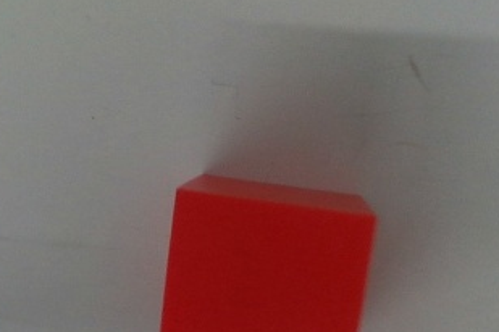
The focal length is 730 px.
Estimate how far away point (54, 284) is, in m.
0.23
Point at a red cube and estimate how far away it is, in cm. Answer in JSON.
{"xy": [270, 242], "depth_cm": 17.4}
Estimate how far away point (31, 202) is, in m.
0.23
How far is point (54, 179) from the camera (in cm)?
22.6
